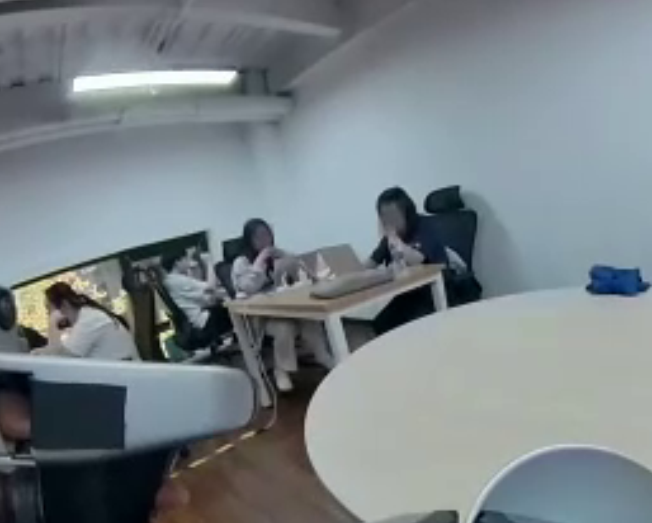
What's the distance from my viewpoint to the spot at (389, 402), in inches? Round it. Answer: Approximately 21 in.
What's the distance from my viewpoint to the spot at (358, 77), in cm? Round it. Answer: 294 cm from the camera.
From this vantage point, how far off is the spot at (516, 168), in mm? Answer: 2021 mm from the camera.
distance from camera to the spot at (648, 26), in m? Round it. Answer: It's 1.28 m away.
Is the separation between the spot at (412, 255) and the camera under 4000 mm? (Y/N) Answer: Y
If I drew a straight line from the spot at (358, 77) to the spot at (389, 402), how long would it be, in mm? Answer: About 2890 mm apart.
